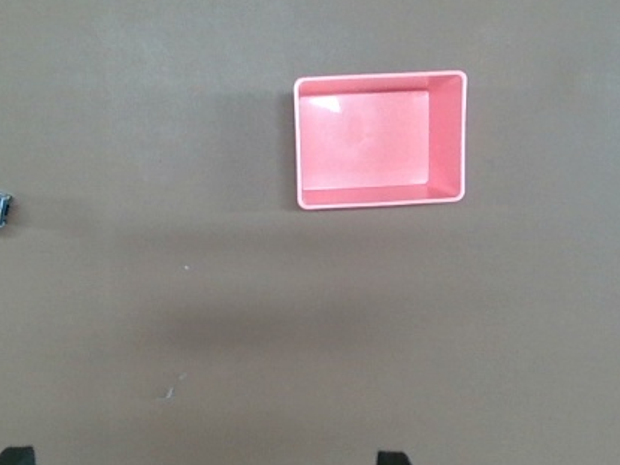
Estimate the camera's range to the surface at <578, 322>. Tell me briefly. 63.0 centimetres or so.
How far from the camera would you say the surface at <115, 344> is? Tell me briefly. 56.8 centimetres or so.
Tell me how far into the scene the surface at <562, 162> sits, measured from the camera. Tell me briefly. It's 60.1 centimetres away.
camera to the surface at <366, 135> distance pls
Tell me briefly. It's 56.9 centimetres away.
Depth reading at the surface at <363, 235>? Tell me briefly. I'd say 58.5 centimetres.
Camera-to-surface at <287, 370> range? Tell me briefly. It's about 59.6 centimetres away.
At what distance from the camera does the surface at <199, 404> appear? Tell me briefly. About 59.0 centimetres from the camera.
